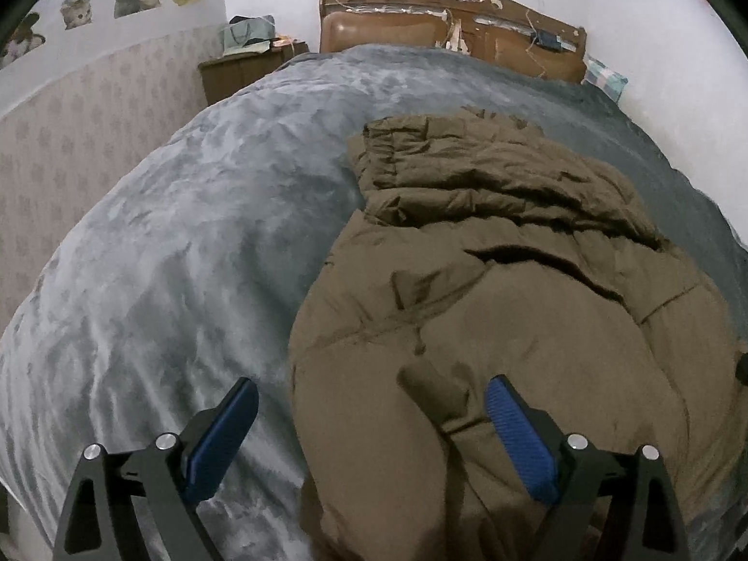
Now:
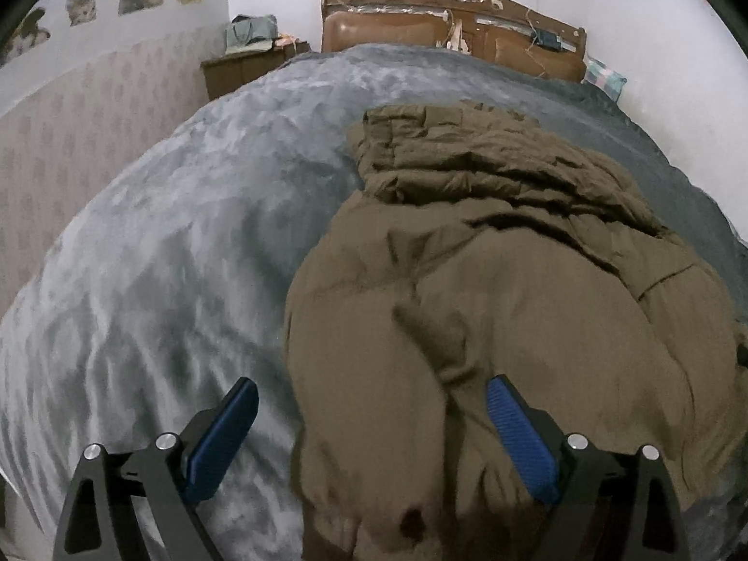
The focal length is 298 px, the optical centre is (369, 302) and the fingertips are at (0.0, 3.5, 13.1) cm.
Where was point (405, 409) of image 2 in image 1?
[408, 461]
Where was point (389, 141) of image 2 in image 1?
[390, 156]
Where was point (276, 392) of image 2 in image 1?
[281, 432]
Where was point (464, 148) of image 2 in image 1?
[468, 164]
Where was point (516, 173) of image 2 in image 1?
[520, 190]
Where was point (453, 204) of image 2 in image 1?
[457, 223]
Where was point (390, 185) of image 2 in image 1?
[392, 205]
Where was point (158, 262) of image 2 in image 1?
[157, 286]
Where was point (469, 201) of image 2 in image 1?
[473, 221]
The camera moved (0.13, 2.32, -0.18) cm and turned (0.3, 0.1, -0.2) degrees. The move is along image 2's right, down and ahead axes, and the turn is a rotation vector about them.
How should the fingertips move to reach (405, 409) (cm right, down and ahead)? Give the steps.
Same point in image 1: (408, 461)
Lens distortion: too large to triangulate
Depth: about 10.6 cm
Right of the camera: about 1.4 cm
Down from the camera: about 4.0 cm
Offset = (right, down, depth) - fingertips = (1.4, 4.0, 10.6) - (0.0, 3.5, 13.1) = (1.4, 0.5, -2.5) cm
Would closing now pinch that exact spot? maybe
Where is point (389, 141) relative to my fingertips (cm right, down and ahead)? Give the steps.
Same point in image 1: (390, 156)
Lens distortion: too large to triangulate
Depth: about 29.2 cm
Right of the camera: about 2.1 cm
Down from the camera: about -17.7 cm
Offset = (right, down, depth) - fingertips = (2.1, -17.7, 29.2) - (0.0, 3.5, 13.1) = (2.1, -21.2, 16.1) cm
Would closing now pinch that exact spot? no
